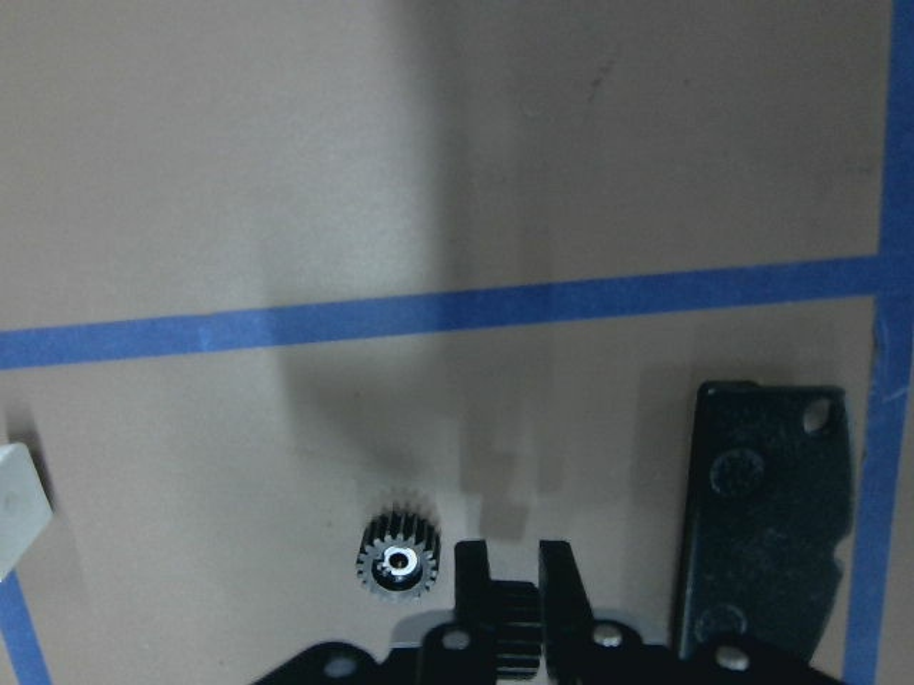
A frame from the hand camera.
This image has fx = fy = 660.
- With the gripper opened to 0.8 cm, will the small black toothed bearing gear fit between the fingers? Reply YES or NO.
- NO
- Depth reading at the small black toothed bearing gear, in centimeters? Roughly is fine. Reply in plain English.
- Relative to the camera, the small black toothed bearing gear sits at a depth of 18 cm.
